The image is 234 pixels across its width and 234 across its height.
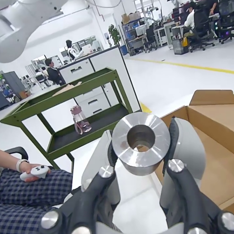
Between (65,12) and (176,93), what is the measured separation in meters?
5.802

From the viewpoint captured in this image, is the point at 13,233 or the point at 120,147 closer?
the point at 120,147

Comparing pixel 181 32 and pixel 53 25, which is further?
pixel 53 25

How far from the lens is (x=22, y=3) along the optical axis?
1.565 feet

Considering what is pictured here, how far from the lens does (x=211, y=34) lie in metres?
3.854

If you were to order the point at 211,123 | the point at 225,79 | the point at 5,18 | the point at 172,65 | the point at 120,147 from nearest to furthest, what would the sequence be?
the point at 120,147 < the point at 211,123 < the point at 5,18 < the point at 225,79 < the point at 172,65

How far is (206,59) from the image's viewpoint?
10.165ft

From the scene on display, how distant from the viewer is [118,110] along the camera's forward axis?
1.385 m

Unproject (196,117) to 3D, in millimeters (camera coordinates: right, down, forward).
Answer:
(239, -1, 461)

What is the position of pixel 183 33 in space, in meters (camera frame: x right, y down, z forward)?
(1.748, -2.277, 4.193)

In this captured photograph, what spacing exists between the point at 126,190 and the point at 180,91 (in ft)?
7.001

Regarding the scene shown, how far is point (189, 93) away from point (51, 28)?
5967 millimetres

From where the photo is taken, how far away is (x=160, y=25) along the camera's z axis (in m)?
5.494

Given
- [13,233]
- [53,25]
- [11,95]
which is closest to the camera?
[13,233]

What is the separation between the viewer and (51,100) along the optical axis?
0.982 meters

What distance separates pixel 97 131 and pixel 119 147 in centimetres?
100.9

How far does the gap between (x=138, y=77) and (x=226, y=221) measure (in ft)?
12.806

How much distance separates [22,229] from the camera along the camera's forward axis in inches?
21.53

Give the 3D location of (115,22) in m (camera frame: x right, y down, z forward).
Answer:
(-0.096, -3.415, 6.042)

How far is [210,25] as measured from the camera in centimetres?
377.3

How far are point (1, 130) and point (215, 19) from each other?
574.6 cm

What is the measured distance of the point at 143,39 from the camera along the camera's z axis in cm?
600.7

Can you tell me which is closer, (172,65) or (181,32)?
(172,65)
